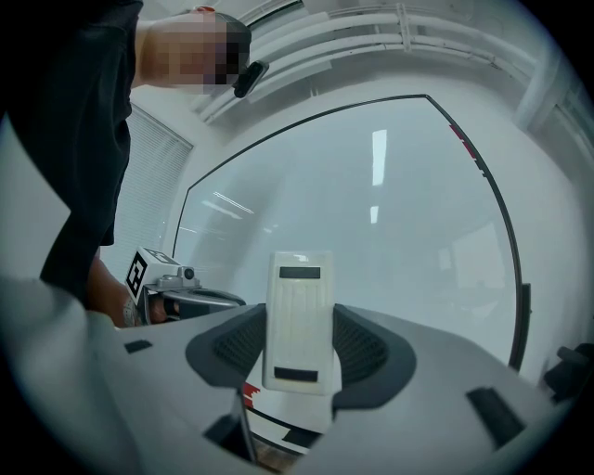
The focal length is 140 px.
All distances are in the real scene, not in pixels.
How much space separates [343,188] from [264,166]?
0.286 meters

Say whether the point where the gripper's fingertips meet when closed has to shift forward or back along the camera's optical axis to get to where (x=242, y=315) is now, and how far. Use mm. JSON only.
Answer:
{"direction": "back", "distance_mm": 21}

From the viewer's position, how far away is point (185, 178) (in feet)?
3.336

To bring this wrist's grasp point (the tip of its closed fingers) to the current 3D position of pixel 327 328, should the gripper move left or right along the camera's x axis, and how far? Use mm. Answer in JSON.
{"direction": "right", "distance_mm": 30}

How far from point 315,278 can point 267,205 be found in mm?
299

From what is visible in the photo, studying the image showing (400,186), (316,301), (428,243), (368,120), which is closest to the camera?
(316,301)

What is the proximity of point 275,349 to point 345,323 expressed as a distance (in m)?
0.062

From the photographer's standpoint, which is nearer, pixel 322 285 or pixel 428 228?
pixel 322 285

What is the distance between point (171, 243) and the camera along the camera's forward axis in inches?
35.10

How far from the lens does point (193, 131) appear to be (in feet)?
3.443

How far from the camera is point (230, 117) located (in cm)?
144.6

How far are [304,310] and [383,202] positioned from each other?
0.246 m

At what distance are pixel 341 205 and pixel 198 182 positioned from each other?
836 mm

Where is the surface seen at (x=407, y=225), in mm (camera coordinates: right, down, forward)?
(198, -18, 215)

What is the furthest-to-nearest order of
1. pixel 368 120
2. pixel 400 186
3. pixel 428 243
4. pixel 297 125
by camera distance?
pixel 297 125 → pixel 368 120 → pixel 400 186 → pixel 428 243

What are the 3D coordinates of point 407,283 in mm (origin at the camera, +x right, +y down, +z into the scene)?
(184, 80, 193)

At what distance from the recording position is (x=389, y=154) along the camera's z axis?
0.260 metres

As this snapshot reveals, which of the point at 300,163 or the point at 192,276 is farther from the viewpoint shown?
the point at 300,163

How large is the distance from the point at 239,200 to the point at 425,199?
0.490m

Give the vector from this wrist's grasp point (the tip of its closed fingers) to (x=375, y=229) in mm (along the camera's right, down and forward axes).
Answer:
(150, -64, 132)

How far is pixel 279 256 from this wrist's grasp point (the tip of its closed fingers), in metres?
0.038

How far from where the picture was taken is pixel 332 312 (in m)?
0.101

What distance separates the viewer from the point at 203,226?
1.660 feet

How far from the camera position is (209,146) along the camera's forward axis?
122.4 cm

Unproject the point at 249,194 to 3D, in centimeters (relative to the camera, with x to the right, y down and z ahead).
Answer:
(-15.3, -13.1, 42.0)

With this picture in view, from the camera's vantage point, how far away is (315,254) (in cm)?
11.6
